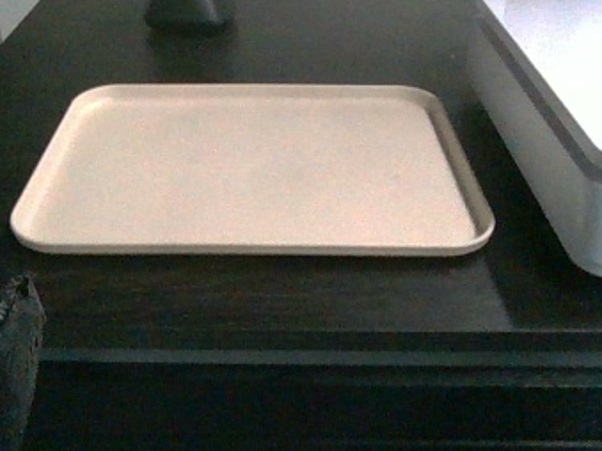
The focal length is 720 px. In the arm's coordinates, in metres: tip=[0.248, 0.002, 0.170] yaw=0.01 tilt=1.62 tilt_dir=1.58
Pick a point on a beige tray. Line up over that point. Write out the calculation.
Beige tray: pixel (150, 169)
Spot straight below the gripper: below the image
Error right in the image ≈ -0.090 m
Error up in the image ≈ 0.367 m
Image right, in the arm's axes = (cos(yaw), sin(yaw)) = (cos(0.01), sin(0.01)) = (1.000, 0.010)
Image up, in the arm's axes = (-sin(yaw), cos(yaw)) = (-0.010, 1.000)
Move = error right * image right + error up * image up = -0.090 * (1.000, 0.010) + 0.367 * (-0.010, 1.000) = (-0.094, 0.366) m
New position = tip + move = (0.248, 0.002) + (-0.094, 0.366) = (0.154, 0.368) m
Length of the move = sqrt((-0.094)^2 + 0.366^2) = 0.378 m
Lined up to begin with (within 0.02 m)? 0.378 >= 0.02, so no
